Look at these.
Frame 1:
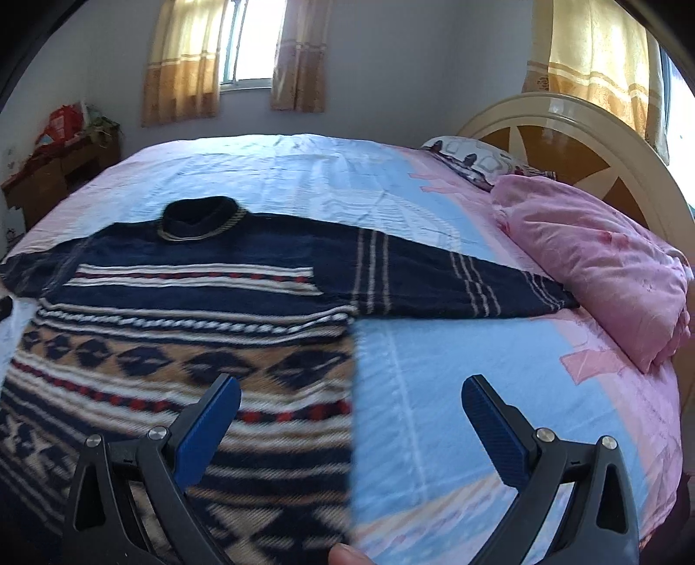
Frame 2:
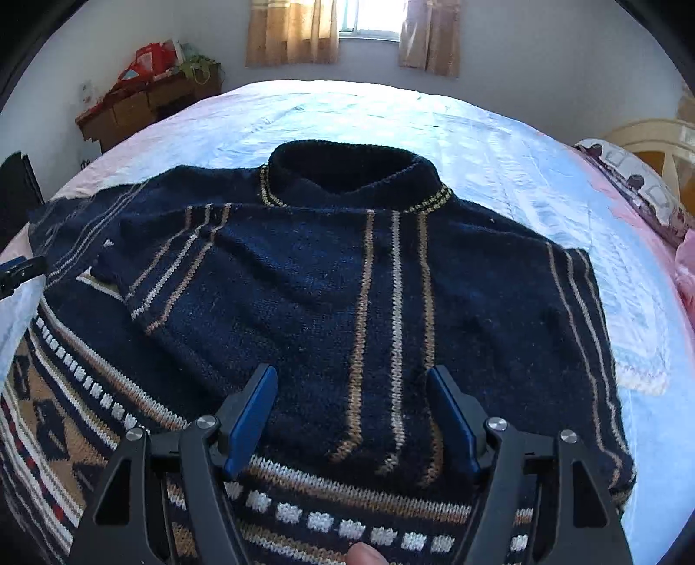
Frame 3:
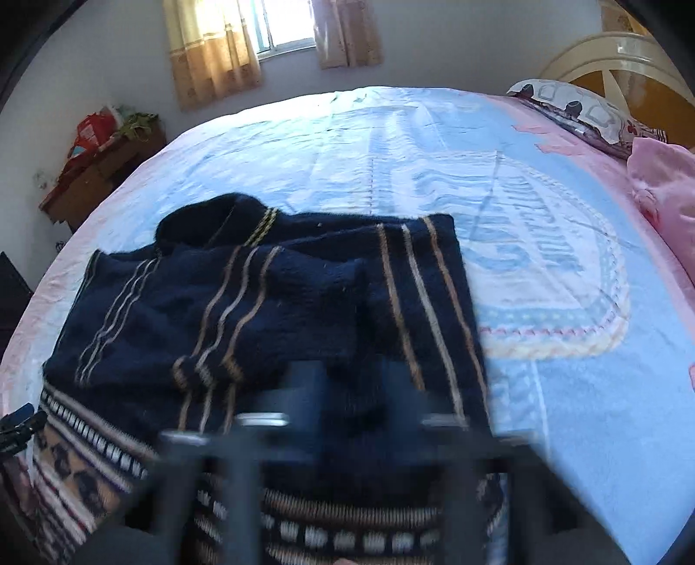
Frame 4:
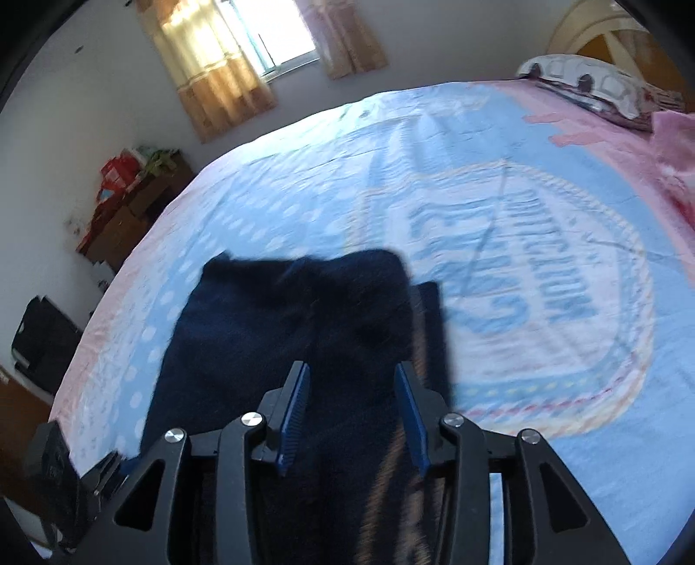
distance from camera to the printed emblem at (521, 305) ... 0.171 m
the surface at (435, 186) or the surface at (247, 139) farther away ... The surface at (247, 139)
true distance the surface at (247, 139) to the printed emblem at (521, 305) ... 2.284 m
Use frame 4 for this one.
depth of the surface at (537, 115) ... 0.351 m
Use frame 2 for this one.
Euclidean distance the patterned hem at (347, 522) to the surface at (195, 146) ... 0.483 m
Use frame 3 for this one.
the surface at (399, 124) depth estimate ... 0.433 m
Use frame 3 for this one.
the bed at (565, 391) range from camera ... 0.118 m
